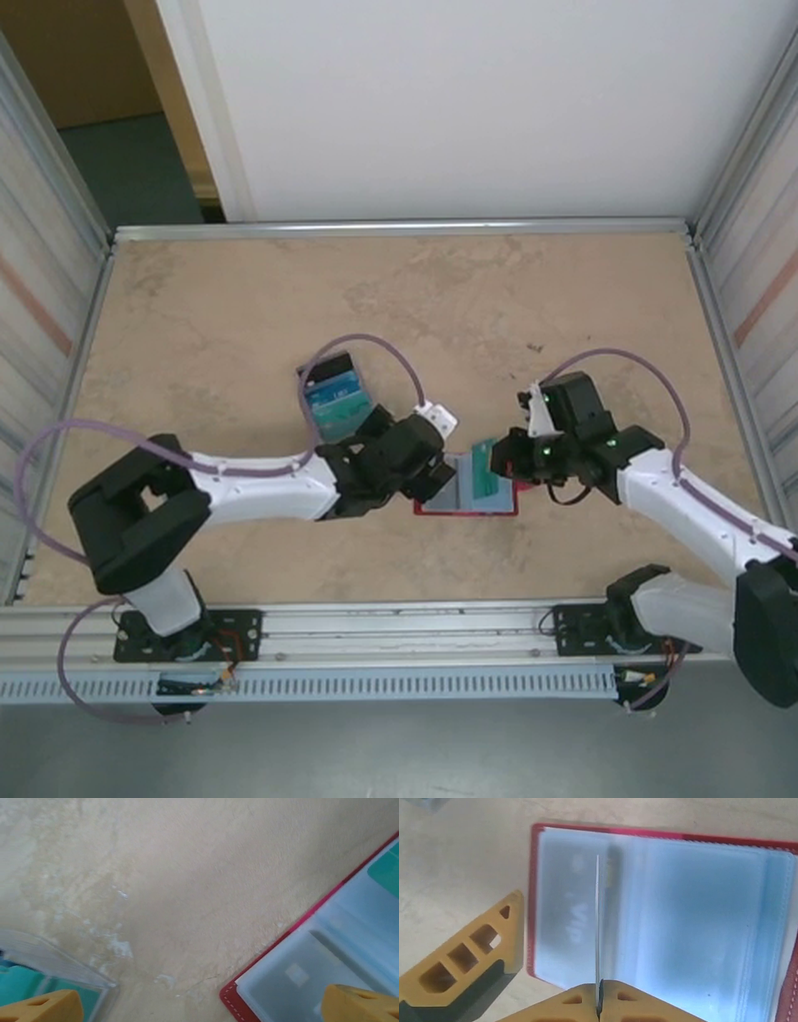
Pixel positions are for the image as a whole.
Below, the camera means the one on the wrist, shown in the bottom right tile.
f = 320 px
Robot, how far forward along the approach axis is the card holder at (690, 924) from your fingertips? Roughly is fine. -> 5 cm
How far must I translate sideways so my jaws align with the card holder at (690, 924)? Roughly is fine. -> right: 4 cm
